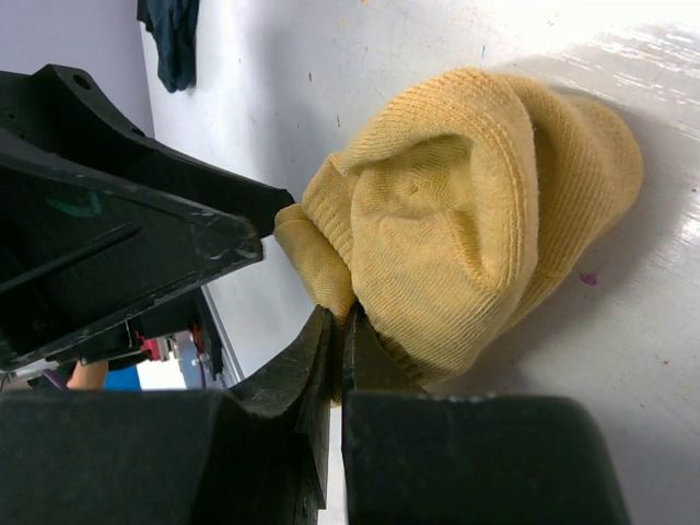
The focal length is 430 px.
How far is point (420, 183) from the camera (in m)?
0.09
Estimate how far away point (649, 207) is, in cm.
6.6
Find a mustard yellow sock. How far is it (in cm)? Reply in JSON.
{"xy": [417, 196], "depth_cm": 9.2}
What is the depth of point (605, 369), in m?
0.08
